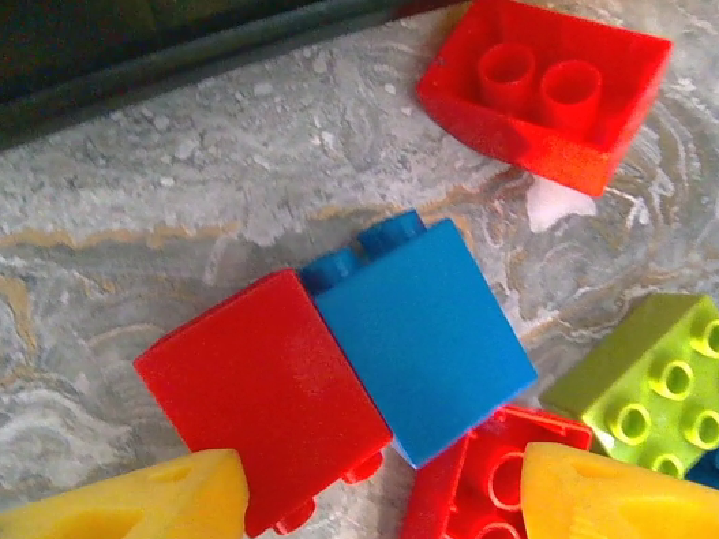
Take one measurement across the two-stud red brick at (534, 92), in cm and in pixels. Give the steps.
Physical size ~ 3.6 cm
Edge pixels: (507, 161), (567, 14)
Size in pixels = sqrt((567 - 507)**2 + (161 - 14)**2) = 159 px
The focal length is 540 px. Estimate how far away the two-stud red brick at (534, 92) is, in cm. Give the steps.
Distance from the camera = focal length * physical size / size in pixels = 540 * 3.6 / 159 = 12.2 cm
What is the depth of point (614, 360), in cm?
13.8
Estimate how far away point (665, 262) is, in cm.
15.6
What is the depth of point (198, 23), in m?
0.092
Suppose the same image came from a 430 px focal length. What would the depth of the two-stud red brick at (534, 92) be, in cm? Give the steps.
Distance from the camera = focal length * physical size / size in pixels = 430 * 3.6 / 159 = 9.7 cm
